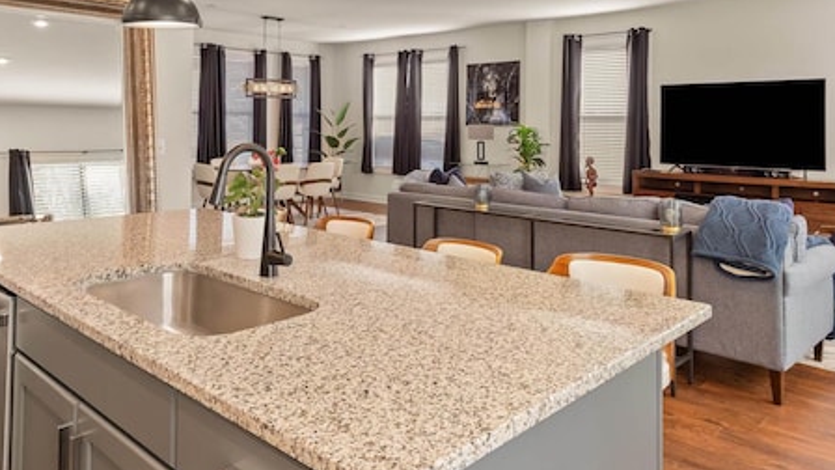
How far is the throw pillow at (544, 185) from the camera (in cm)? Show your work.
Edge pixels: (521, 180), (560, 186)
Real size ~ 33.2 cm
Size in pixels = sqrt((560 - 521)**2 + (186 - 180)**2) = 39 px
Focal length ~ 640 px
Distance from the camera = focal length * real size / size in pixels = 640 * 33.2 / 39 = 544.8 cm
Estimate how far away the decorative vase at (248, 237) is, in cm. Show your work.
Edge pixels: (248, 215), (248, 260)
Real size ~ 14.1 cm
Size in pixels = 260 - 215 = 45 px
Distance from the camera = focal length * real size / size in pixels = 640 * 14.1 / 45 = 200.5 cm
